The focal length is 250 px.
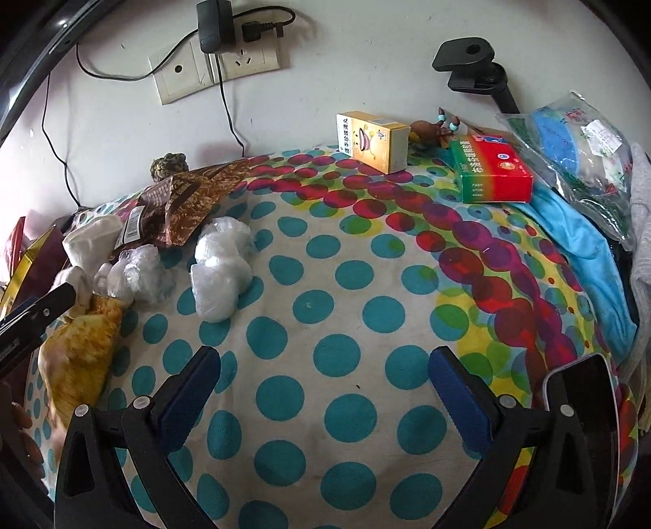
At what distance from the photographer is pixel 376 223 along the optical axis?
0.189 m

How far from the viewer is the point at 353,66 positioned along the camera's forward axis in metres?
0.222

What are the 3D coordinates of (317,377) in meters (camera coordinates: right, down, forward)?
(-0.003, 0.051, 0.120)

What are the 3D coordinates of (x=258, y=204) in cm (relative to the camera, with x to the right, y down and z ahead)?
(-6.1, -6.7, 22.1)

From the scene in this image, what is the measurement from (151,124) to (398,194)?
1.148 feet

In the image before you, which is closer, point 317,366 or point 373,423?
point 373,423

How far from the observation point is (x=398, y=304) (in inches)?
5.57

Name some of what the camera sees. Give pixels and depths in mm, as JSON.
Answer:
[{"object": "dotted cloth", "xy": [325, 285], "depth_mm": 157}]

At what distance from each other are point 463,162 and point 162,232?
0.889 ft

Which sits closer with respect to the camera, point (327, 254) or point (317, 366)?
point (317, 366)

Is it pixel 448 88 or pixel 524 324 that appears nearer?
pixel 524 324

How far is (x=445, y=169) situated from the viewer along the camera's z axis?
24.0 cm

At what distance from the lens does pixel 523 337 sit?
10.5cm

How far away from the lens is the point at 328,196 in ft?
0.720

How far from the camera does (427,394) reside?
106mm

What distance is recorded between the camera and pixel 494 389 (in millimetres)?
98

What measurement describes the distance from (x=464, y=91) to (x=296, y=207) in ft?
0.829

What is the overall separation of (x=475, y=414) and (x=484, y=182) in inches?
7.49
